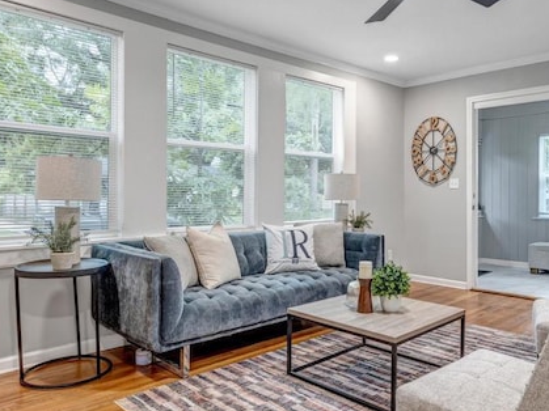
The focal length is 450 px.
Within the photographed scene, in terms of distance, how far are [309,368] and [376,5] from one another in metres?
2.67

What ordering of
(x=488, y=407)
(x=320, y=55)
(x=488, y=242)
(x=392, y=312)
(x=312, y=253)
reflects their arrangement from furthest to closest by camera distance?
(x=488, y=242) > (x=320, y=55) > (x=312, y=253) > (x=392, y=312) > (x=488, y=407)

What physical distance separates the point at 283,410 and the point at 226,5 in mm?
2880

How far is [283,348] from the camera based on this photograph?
3244 mm

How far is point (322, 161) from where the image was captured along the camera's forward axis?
4925mm

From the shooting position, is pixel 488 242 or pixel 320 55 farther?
pixel 488 242

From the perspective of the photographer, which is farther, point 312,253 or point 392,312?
point 312,253

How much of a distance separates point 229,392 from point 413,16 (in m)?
3.06

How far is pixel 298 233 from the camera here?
394 centimetres

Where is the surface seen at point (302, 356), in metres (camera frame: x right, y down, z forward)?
(0.19, 1.02, 3.06)

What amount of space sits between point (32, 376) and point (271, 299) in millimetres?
1507

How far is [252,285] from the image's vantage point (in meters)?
3.30

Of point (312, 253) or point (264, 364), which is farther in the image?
point (312, 253)

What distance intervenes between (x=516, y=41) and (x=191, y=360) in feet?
12.9

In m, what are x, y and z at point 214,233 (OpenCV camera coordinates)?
(-0.45, 0.21, 3.52)

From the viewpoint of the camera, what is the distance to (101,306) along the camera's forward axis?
320cm

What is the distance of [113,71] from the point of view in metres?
3.44

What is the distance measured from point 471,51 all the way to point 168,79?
296 centimetres

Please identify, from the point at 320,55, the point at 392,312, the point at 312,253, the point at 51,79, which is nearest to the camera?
the point at 392,312

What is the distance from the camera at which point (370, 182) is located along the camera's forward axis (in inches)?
208

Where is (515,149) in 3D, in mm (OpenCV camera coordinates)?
(3758, -868, 6772)

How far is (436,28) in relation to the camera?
3.80m

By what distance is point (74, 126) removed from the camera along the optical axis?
3272 mm
